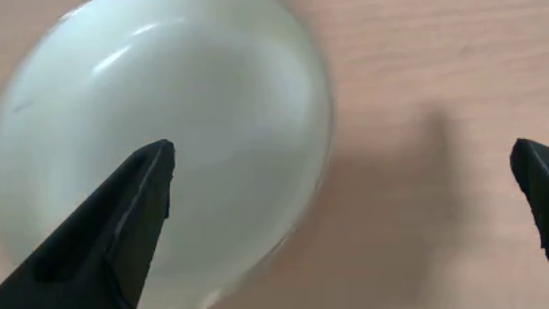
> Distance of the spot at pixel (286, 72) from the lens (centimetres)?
22.7 centimetres from the camera.
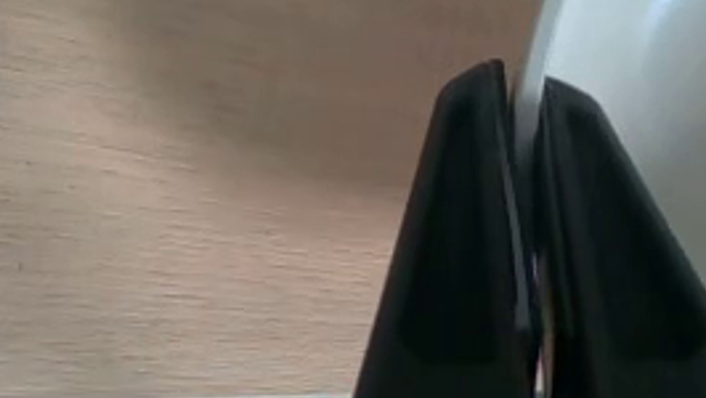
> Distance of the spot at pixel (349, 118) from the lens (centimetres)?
17.2 centimetres from the camera.
